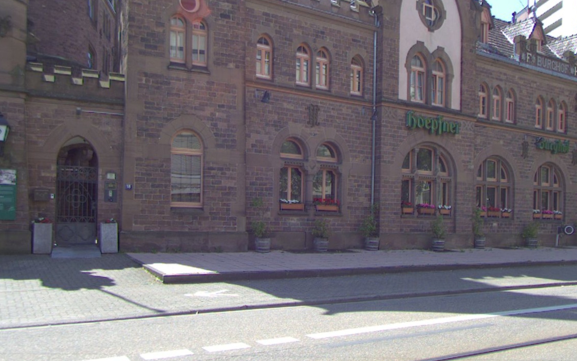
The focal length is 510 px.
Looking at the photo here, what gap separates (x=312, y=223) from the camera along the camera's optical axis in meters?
17.2

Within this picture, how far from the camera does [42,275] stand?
10.1 metres

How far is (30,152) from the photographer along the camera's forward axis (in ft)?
44.2

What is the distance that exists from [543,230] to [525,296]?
16.2 metres

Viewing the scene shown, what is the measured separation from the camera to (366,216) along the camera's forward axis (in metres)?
18.1

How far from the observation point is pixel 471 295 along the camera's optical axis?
10.1 metres

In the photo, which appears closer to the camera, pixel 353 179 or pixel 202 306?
pixel 202 306

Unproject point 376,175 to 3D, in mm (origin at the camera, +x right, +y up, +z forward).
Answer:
(3210, 178, 18529)

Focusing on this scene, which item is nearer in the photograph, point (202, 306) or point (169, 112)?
point (202, 306)

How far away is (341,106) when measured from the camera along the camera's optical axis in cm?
1822

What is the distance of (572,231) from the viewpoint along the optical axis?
2552 centimetres

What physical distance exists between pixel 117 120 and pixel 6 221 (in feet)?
12.7

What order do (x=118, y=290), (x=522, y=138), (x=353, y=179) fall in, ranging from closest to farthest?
(x=118, y=290)
(x=353, y=179)
(x=522, y=138)

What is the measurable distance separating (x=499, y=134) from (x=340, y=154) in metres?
8.86

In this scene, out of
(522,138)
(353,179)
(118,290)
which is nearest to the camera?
(118,290)

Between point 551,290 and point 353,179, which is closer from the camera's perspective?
point 551,290

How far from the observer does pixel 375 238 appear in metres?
18.2

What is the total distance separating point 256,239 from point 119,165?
4.54 metres

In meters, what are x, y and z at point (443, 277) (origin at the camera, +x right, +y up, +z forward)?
(3.89, -2.34, 12.64)

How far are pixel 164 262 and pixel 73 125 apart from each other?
509cm

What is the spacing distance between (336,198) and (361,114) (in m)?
3.18

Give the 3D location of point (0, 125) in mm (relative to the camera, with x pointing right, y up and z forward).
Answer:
(-7193, 1300, 12646)

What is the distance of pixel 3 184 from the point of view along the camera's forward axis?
12.8 m
